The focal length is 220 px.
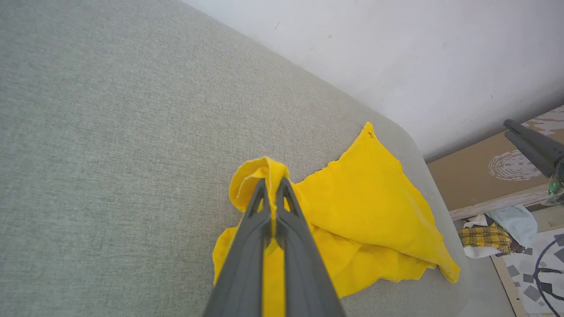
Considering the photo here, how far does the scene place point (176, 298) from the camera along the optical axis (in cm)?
15.0

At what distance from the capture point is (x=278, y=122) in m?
0.28

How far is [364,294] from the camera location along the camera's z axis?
25.7cm

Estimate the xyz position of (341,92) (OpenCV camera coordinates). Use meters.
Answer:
(0.133, -0.132, 0.476)

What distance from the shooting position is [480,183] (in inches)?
34.57

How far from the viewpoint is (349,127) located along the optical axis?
40.3cm

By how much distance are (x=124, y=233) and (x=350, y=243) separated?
0.22 metres

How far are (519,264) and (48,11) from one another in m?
2.01

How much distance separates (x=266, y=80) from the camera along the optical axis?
1.045 feet

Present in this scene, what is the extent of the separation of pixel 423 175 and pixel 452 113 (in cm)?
47.6

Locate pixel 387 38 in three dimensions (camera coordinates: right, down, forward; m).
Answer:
(0.271, -0.289, 0.544)

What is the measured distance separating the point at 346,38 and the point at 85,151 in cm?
56.5

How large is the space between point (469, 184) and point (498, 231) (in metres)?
0.44

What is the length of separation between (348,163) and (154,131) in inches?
9.86

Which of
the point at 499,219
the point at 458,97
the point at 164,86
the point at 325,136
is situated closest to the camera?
the point at 164,86

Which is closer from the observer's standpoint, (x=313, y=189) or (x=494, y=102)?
(x=313, y=189)

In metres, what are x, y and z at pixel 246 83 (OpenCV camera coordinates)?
(-0.044, -0.091, 0.286)

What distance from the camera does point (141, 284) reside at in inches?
5.57

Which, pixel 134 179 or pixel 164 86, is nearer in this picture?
pixel 134 179

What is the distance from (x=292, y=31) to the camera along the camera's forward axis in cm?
50.9

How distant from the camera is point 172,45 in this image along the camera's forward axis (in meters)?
0.25

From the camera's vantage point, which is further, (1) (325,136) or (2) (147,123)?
(1) (325,136)

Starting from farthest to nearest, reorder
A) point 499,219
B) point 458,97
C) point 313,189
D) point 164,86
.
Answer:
1. point 499,219
2. point 458,97
3. point 313,189
4. point 164,86
